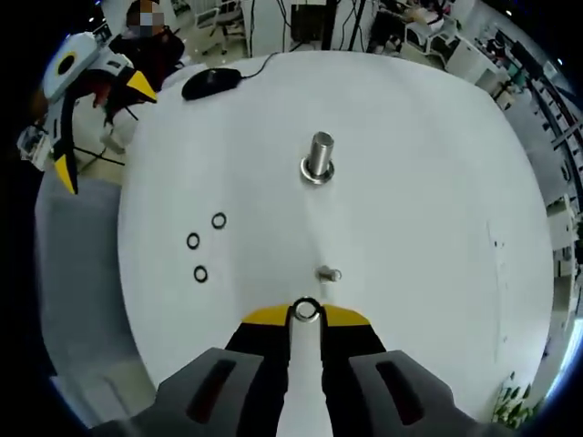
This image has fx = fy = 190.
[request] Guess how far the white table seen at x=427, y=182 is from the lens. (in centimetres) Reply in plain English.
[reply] Looking through the camera, the white table seen at x=427, y=182 is about 22.0 centimeters away.
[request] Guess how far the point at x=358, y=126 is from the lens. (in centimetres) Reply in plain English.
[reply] The point at x=358, y=126 sits 23.7 centimeters from the camera.
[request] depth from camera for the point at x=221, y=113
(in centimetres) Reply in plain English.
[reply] From the lens, the point at x=221, y=113 is about 23.9 centimeters away.
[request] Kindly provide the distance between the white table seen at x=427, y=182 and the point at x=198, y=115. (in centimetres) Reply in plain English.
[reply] A string stretched from the white table seen at x=427, y=182 to the point at x=198, y=115 would measure 35.3 centimeters.
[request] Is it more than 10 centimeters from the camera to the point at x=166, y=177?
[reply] Yep.
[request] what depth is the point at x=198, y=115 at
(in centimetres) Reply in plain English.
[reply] Along the camera's viewing axis, the point at x=198, y=115 is 23.9 centimeters out.
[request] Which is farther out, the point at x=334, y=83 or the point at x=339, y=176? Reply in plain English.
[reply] Between the point at x=334, y=83 and the point at x=339, y=176, the one lying at greater depth is the point at x=334, y=83.
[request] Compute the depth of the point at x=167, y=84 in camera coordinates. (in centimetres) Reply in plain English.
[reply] From where the picture was taken, the point at x=167, y=84 is about 29.2 centimeters away.
